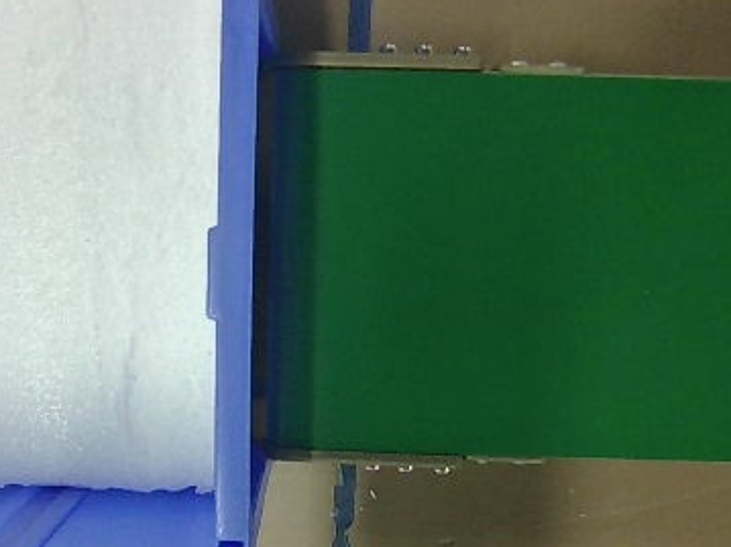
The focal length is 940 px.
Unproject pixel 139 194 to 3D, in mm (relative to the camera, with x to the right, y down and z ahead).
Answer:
(-96, -34, 400)

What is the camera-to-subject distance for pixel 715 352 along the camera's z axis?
14.80 inches

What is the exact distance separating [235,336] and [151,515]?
5.14 inches

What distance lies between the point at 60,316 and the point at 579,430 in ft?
0.727

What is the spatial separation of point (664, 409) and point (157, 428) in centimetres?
21.0

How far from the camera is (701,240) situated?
1.224 ft

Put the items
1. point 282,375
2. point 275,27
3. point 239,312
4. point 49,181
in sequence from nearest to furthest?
point 239,312 < point 282,375 < point 49,181 < point 275,27

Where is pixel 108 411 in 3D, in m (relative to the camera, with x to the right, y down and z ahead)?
(-0.112, 0.060, 0.403)

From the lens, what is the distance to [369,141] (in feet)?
1.189

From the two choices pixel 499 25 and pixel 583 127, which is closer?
pixel 583 127

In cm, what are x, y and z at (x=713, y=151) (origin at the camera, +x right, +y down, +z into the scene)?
(13.0, -4.5, 37.1)

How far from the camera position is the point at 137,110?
0.398m

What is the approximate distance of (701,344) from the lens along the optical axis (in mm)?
375

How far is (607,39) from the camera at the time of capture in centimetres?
43.5

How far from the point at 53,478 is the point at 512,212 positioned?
0.227 metres

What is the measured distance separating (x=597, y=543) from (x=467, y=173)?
20.0cm

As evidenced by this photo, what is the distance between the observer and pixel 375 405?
36.7 cm

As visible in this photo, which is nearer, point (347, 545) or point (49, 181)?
point (49, 181)

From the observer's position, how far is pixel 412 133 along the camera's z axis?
0.363 meters

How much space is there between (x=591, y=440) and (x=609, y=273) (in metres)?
0.066

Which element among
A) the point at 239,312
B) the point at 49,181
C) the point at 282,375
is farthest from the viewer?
the point at 49,181

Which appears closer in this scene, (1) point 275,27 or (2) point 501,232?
(2) point 501,232

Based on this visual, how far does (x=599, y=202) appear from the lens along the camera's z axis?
37.0cm
